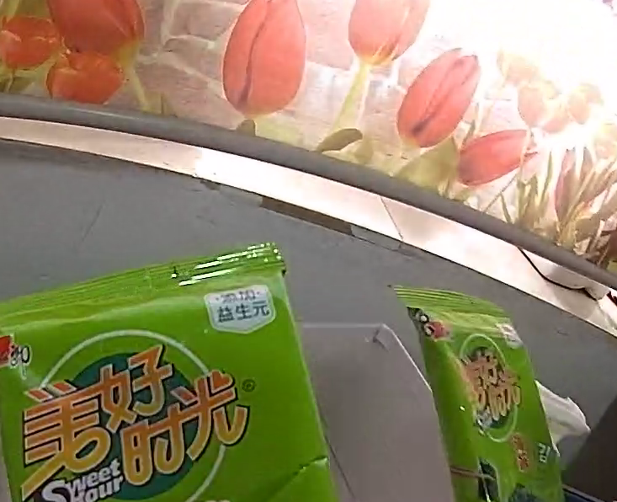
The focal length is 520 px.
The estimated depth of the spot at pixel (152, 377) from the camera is 9.4 cm.
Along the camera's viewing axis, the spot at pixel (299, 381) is 10.0 cm out.
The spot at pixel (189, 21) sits 33.9 cm from the camera.
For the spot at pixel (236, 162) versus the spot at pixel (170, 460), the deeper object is the spot at pixel (236, 162).
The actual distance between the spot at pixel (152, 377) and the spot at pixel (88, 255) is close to 39.2 cm.
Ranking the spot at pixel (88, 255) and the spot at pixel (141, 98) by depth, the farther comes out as the spot at pixel (88, 255).
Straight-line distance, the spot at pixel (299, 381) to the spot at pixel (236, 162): 40.2 cm.
